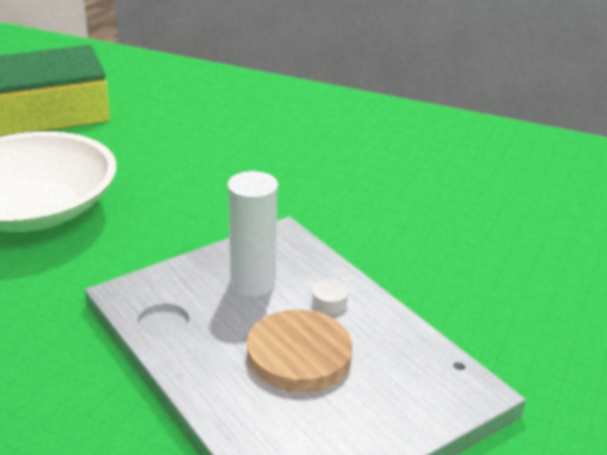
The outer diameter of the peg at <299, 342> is 4.7 cm.
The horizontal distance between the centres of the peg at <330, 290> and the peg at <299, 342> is 4.2 cm.
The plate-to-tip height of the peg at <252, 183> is 5.8 cm.
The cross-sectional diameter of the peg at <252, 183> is 2.3 cm.
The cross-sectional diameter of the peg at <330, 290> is 1.8 cm.
